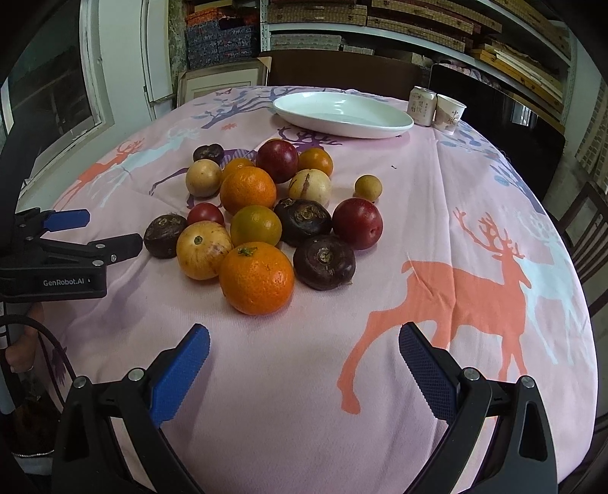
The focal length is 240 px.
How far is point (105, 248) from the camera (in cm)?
11.0
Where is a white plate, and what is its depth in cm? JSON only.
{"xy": [338, 114], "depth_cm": 40.1}
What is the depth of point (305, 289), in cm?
15.5
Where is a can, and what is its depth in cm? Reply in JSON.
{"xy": [423, 100], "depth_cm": 37.7}
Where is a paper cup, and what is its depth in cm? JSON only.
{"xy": [448, 114], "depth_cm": 36.9}
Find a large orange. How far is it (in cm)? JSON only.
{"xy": [256, 273], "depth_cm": 12.3}
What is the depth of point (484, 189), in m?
0.252
